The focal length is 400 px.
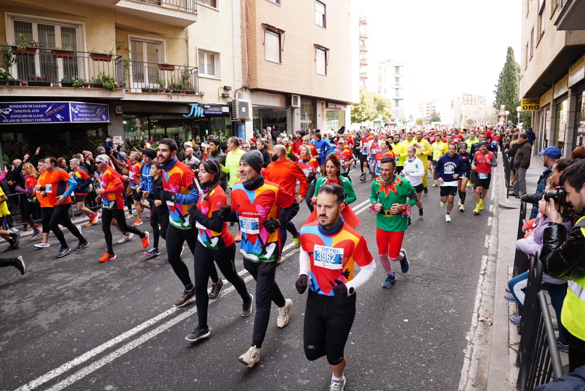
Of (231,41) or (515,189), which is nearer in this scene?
(515,189)

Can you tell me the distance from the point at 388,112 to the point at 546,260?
216ft

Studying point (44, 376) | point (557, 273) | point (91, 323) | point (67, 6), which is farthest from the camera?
point (67, 6)

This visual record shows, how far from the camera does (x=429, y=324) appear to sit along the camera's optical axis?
4797 mm

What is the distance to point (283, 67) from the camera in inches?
979

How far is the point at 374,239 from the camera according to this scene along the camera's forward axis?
27.7ft

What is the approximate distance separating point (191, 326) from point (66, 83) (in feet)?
43.4

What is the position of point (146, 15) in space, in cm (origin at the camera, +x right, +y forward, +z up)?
(-622, 1716, 767)

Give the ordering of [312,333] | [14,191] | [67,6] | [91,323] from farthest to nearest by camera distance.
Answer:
[67,6] > [14,191] > [91,323] > [312,333]

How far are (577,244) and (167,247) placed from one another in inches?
175

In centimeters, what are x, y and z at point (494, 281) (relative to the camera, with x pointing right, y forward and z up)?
(305, 609, -129)

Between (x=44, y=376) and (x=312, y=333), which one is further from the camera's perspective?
(x=44, y=376)

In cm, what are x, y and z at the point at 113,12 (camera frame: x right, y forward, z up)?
(-711, 1605, 729)

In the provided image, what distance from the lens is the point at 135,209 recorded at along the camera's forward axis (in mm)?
12750

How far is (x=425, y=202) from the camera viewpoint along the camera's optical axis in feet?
40.0

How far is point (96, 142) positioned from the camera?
631 inches

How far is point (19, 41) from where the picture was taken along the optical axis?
14.0 m

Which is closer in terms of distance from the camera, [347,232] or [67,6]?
[347,232]

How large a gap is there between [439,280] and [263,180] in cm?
343

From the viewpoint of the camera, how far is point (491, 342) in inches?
169

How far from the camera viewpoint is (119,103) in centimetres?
1666

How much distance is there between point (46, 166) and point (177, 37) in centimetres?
1258

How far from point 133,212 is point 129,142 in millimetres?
6302
